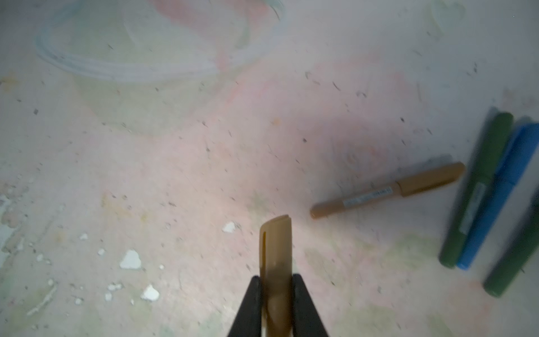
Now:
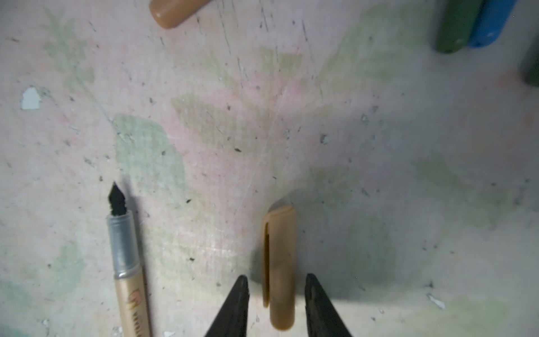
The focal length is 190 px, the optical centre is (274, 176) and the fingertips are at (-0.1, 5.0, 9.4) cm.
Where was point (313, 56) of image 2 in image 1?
[380, 248]
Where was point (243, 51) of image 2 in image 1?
[346, 236]
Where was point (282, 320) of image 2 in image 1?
out of view
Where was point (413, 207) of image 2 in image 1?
out of view
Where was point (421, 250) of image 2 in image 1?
out of view
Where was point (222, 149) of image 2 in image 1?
[324, 281]
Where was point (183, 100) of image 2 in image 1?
[310, 250]
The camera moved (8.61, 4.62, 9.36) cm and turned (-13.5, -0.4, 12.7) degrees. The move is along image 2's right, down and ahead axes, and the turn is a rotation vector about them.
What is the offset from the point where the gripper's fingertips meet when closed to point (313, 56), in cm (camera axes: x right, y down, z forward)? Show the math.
Match in image 1: (380, 248)
Lens distortion: small, but non-square pixels can throw off triangulation
Estimated depth ≈ 8.4 cm
Right of the camera ≈ 1.7 cm
Down from the camera ≈ -5.0 cm
From the fingertips = (right, down, depth) - fingertips = (1.7, -5.0, 8.4) - (-0.1, 5.0, 9.4) = (1.8, -10.0, -1.0) cm
Between the fingers? no
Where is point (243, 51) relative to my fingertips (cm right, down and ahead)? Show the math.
Match in image 1: (346, 236)
Lens distortion: small, but non-square pixels can throw off triangulation
Estimated depth ≈ 8.5 cm
Right of the camera ≈ -1.4 cm
Down from the camera ≈ -5.2 cm
From the fingertips = (right, down, depth) - fingertips = (-1.4, -5.2, 8.5) - (-0.1, 5.0, 9.4) = (-1.3, -10.2, -0.9) cm
Between the fingers? no
